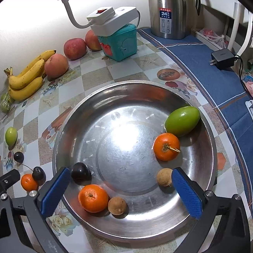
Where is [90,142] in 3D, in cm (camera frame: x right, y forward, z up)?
(-5.9, 19.0, -2.6)

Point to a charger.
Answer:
[222, 58]

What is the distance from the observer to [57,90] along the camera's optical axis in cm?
25.9

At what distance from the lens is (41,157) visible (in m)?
0.192

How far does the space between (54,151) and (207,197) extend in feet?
0.640

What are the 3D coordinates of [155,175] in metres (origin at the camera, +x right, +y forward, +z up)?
(0.042, 0.157, -0.070)

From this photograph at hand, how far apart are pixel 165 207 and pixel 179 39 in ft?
1.543

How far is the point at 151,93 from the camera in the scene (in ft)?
0.618

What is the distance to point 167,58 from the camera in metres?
0.254

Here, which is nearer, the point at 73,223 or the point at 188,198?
the point at 188,198

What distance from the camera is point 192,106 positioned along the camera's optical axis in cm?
14.4

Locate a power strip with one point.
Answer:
(115, 21)

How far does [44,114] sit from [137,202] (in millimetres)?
266

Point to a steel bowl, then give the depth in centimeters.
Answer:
[130, 168], 16.6 centimeters

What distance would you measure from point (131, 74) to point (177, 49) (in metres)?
0.182

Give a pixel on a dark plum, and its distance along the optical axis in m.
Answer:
[80, 172], 0.151 m

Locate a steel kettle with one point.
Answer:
(169, 17)

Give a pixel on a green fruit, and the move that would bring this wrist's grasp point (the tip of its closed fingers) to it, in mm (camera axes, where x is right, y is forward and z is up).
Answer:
[182,120], offset (79, 18, 52)

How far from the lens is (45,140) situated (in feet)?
0.672

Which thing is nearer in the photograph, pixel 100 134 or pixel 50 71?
pixel 100 134

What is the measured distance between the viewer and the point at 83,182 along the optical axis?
0.162 metres

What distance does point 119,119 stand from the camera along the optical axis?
0.200 meters

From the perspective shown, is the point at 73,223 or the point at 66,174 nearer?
the point at 66,174
